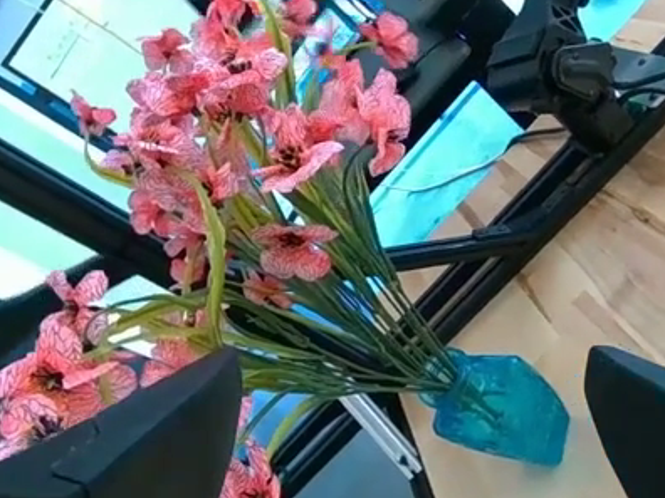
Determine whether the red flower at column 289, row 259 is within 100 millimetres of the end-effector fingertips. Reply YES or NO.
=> NO.
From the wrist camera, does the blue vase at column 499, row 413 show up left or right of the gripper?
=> right
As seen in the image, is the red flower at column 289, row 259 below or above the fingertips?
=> Above.
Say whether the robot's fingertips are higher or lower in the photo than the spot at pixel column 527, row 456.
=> Higher.
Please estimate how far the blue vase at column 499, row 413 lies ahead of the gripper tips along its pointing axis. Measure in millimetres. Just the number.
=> 229
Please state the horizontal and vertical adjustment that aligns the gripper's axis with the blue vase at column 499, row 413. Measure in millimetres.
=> 80 right and 168 down
